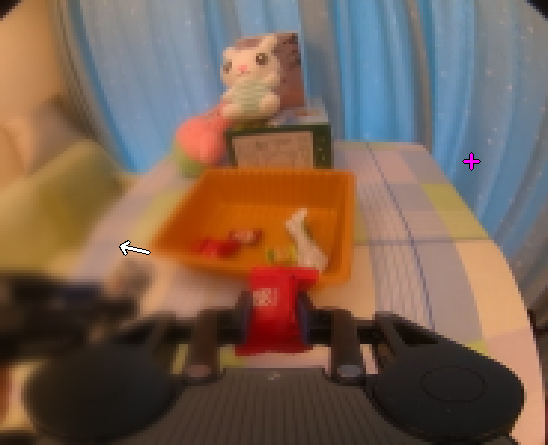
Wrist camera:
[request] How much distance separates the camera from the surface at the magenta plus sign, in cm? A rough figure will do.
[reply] 59 cm
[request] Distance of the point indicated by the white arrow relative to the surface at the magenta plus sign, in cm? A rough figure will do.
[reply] 96 cm
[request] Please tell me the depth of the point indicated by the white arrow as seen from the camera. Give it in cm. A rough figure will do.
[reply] 45 cm
